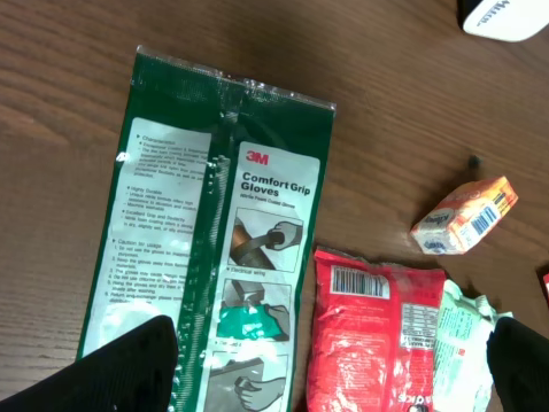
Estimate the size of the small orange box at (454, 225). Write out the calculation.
Physical size: about 8.6 cm
Edge pixels: (425, 252), (506, 179)
Apparent size = sqrt((506 - 425)^2 + (252 - 179)^2) = 109 px
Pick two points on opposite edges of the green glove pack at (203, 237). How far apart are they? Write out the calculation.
Physical size: about 13.4 cm
Edge pixels: (106, 219), (308, 258)
Apparent size = sqrt((308 - 106)^2 + (258 - 219)^2) = 206 px
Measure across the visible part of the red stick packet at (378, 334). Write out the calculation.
Physical size: about 9.0 cm
Edge pixels: (314, 330), (434, 338)
Apparent size = sqrt((434 - 314)^2 + (338 - 330)^2) = 120 px
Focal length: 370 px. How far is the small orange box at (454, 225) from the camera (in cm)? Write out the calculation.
Depth = focal length * physical size / apparent size = 370 * 8.6 / 109 = 29.2 cm
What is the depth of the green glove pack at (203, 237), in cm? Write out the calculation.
Depth = focal length * physical size / apparent size = 370 * 13.4 / 206 = 24.1 cm
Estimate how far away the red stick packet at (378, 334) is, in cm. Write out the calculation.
Depth = focal length * physical size / apparent size = 370 * 9.0 / 120 = 27.8 cm
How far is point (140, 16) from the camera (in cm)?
25.4
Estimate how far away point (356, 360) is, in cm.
25.8
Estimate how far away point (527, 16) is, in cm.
34.0
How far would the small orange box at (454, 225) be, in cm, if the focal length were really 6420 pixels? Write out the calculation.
Depth = focal length * physical size / apparent size = 6420 * 8.6 / 109 = 506.5 cm
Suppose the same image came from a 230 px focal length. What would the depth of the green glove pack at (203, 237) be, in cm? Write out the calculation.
Depth = focal length * physical size / apparent size = 230 * 13.4 / 206 = 15.0 cm
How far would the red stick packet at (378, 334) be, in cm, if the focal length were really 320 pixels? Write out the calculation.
Depth = focal length * physical size / apparent size = 320 * 9.0 / 120 = 24.0 cm
